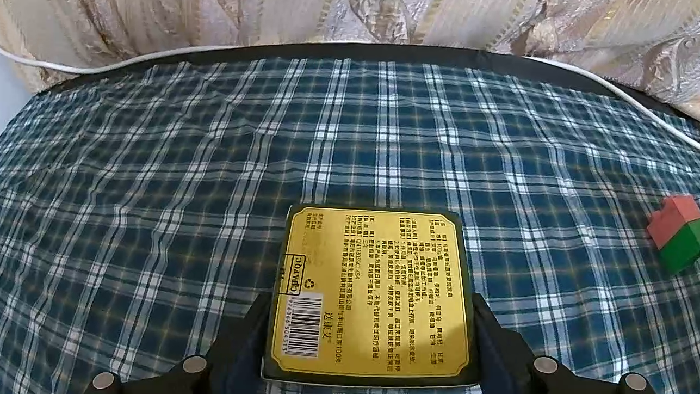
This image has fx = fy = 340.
gripper aperture needed for the yellow box in m? No need to be exact. Answer: around 0.06 m
Is a plaid cloth visible? True or false? Answer: true
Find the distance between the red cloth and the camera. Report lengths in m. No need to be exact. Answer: no red cloth in this image
